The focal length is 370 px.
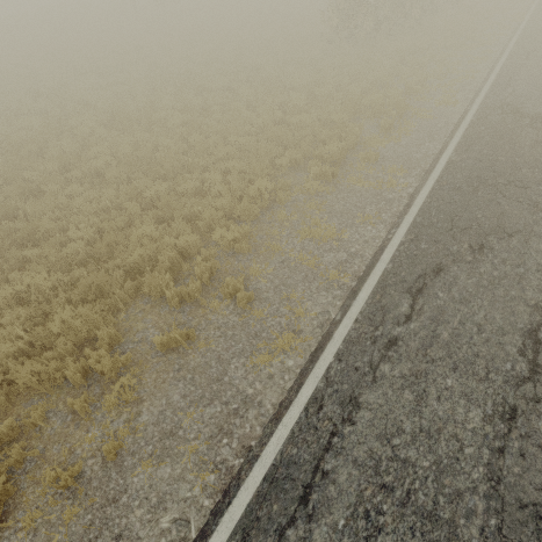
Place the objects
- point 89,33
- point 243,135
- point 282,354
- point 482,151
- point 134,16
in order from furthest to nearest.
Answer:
point 134,16, point 89,33, point 243,135, point 482,151, point 282,354

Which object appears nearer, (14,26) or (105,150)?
(105,150)

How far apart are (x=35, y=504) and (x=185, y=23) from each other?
29.9m

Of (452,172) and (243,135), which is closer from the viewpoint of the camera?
(452,172)

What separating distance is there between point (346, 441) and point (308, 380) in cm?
99

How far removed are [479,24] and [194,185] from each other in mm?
19952

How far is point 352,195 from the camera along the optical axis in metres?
9.20

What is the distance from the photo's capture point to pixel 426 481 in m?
4.35

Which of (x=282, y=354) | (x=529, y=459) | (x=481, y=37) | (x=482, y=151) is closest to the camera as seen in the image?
(x=529, y=459)

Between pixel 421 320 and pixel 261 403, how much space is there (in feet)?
9.31

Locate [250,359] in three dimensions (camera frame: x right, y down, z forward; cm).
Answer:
(-35, 141, 592)

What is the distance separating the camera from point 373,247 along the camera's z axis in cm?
768

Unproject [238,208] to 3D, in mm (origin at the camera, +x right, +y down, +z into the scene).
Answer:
(-763, -1424, 8411)

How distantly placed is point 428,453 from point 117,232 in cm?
737

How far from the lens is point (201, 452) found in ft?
16.1

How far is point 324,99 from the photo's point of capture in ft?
42.5

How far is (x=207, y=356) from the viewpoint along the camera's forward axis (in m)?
5.99

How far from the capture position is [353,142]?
35.6ft

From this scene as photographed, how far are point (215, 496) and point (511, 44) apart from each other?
20779 mm

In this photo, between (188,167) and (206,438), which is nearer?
(206,438)

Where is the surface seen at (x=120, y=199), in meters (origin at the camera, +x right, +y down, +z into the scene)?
(-3.98, -1.89, 9.50)

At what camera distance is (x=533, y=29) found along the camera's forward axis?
18.2 meters
